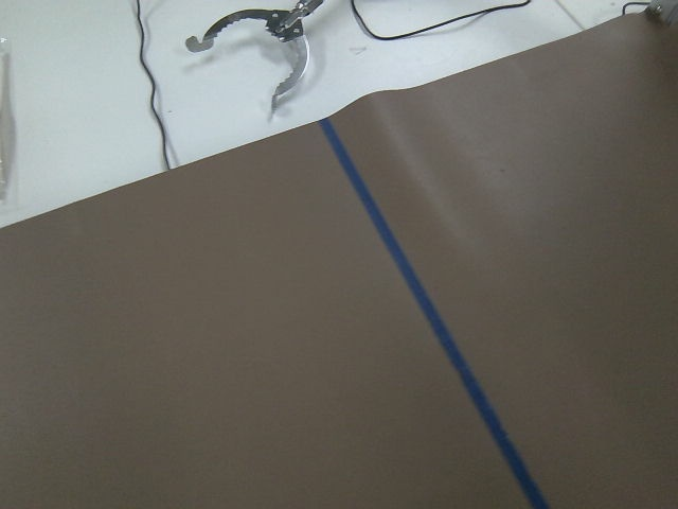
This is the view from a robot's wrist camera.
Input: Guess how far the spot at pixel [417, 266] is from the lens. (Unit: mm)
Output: roughly 390 mm
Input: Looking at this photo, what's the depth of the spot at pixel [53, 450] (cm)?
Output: roughly 33.6 cm
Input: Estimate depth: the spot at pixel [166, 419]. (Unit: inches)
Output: roughly 13.5 in
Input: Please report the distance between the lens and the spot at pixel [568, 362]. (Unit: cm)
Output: roughly 35.6 cm
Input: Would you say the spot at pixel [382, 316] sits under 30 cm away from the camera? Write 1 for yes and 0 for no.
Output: 0
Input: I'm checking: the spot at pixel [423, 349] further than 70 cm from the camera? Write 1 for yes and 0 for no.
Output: 0
